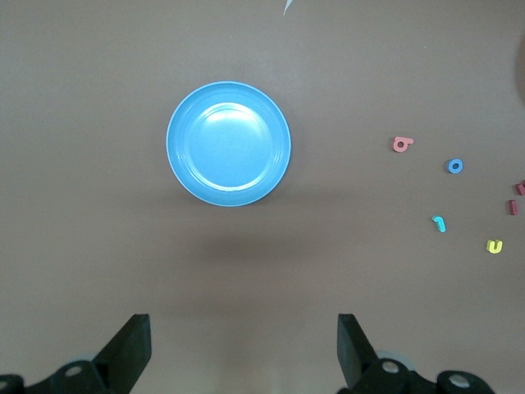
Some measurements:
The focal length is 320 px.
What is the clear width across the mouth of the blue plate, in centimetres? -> about 18.4 centimeters
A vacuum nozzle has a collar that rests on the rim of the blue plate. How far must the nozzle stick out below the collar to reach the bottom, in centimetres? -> about 1.7 centimeters
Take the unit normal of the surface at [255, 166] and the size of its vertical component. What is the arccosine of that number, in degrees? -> about 3°
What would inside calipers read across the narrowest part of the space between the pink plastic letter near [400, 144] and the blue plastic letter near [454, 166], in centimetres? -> about 7.7 centimeters
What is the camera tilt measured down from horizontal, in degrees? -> about 78°
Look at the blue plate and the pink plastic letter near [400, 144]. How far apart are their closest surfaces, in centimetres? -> about 17.4 centimeters
